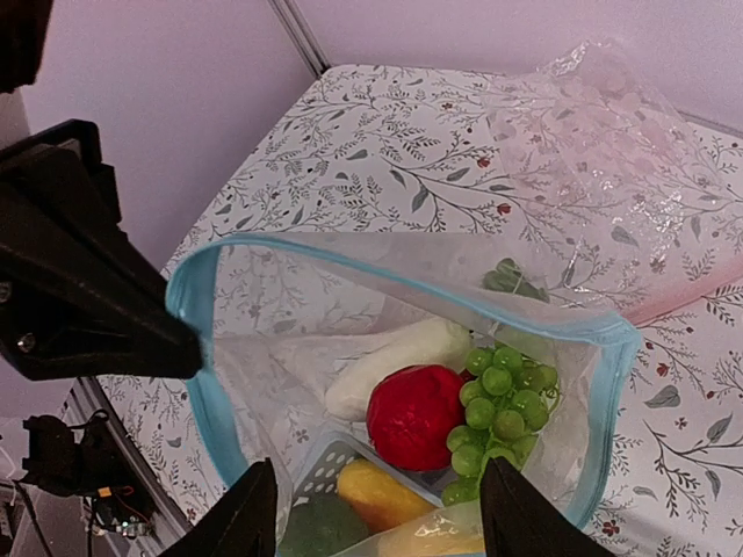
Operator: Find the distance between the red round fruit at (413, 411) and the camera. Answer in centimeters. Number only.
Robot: 23.0
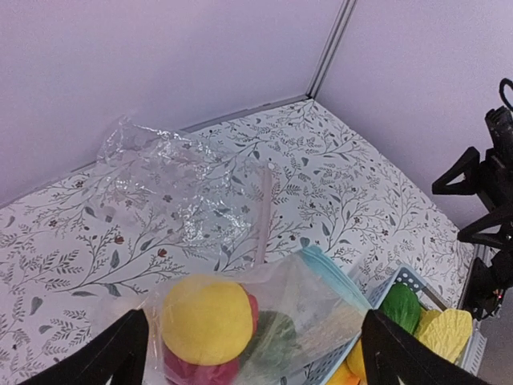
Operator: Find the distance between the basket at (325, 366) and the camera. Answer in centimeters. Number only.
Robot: 28.8
